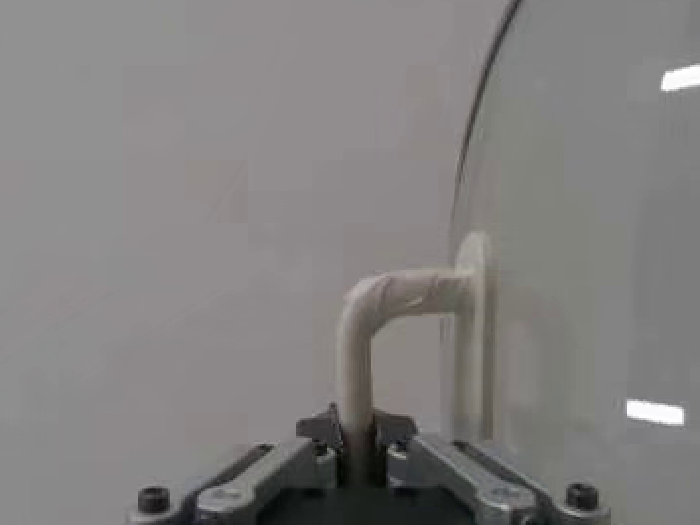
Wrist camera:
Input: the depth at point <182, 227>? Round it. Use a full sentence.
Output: Point <182, 227> appears at a camera distance of 24 inches.
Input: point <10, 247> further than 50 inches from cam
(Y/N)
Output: N
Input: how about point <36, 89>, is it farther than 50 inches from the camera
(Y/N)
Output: N
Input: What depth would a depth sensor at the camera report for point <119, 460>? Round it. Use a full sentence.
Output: The range from the camera to point <119, 460> is 23 inches.
